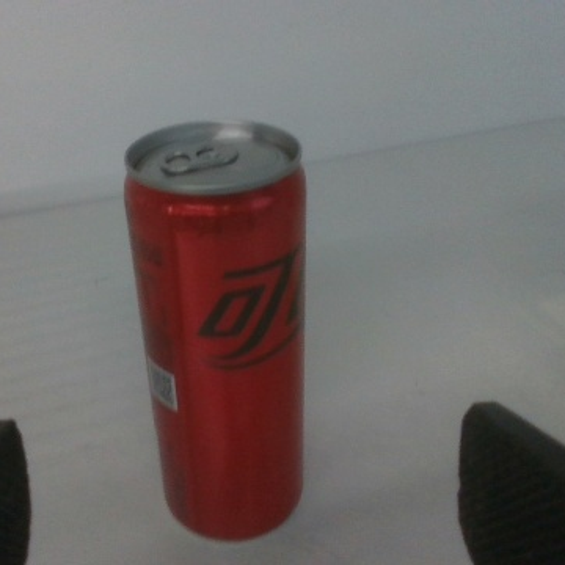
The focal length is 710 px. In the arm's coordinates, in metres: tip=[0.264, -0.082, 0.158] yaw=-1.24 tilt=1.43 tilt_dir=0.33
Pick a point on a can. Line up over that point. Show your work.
Can: at (217, 339)
Going straight down, the gripper lands: below the picture
Gap right in the picture ≈ -0.007 m
Gap up in the picture ≈ 0.087 m
Picture right, in the arm's axes = (cos(yaw), sin(yaw)) = (cos(-1.24), sin(-1.24)) = (0.325, -0.946)
Picture up, in the arm's axes = (-sin(yaw), cos(yaw)) = (0.946, 0.325)
Move = gap right × picture right + gap up × picture up = -0.007 × (0.325, -0.946) + 0.087 × (0.946, 0.325) = (0.080, 0.035) m
New position = tip + move = (0.264, -0.082) + (0.080, 0.035) = (0.344, -0.047) m
Distance to move = √(0.080² + 0.035²) = 0.087 m
Already lined up (within 0.02 m)? 0.087 ≥ 0.02, so no
